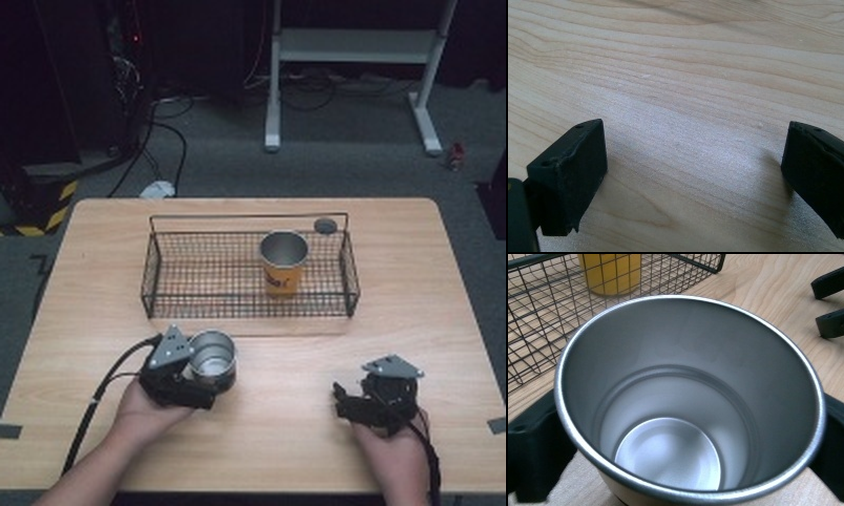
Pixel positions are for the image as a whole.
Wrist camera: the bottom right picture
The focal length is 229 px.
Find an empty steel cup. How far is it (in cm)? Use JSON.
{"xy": [689, 400], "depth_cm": 12.4}
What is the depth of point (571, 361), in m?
0.065
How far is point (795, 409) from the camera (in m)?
0.068
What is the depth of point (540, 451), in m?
0.060
